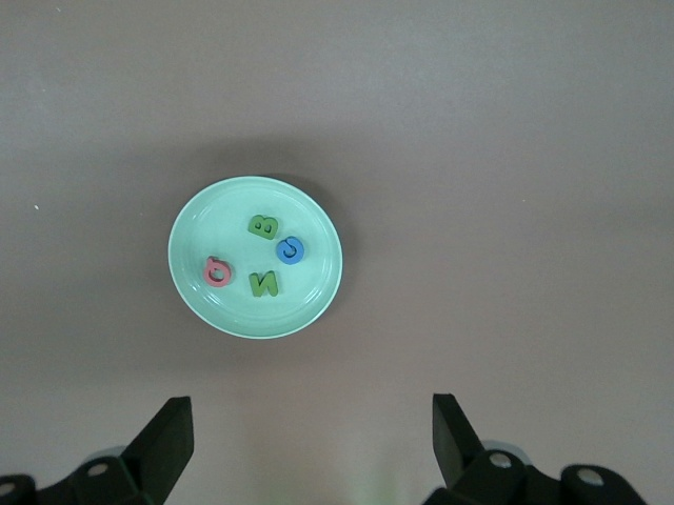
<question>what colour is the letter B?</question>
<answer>Green</answer>
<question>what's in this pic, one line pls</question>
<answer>A gripper's view of a plate holding a few colourful letter pieces on a grey surface.</answer>
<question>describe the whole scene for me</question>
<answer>A round mint-green plate sits on a plain grey surface with four small letter-shaped pieces on it, two green, one blue and one reddish-pink. Two black gripper fingers poke in from the bottom edge, one on each side. The rest of the surface is mostly bare.</answer>
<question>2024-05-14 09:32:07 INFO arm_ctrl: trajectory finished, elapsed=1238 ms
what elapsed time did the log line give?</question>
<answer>The elapsed time was 1238 ms.</answer>
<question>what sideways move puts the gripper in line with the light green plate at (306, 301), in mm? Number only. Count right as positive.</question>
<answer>-26</answer>
